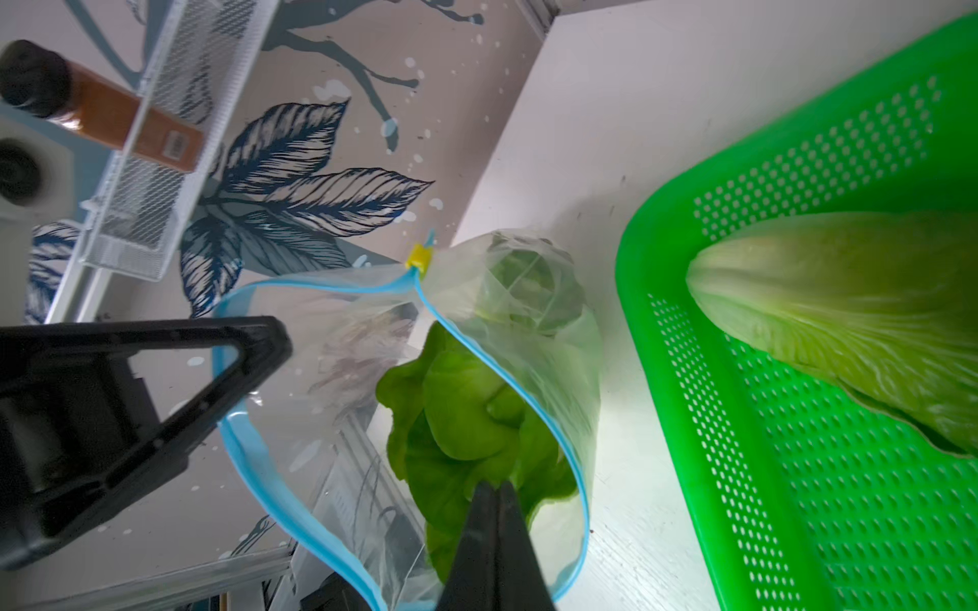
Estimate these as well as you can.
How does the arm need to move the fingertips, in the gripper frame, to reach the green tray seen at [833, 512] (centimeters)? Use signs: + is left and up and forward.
-23.1, -13.5, 8.8
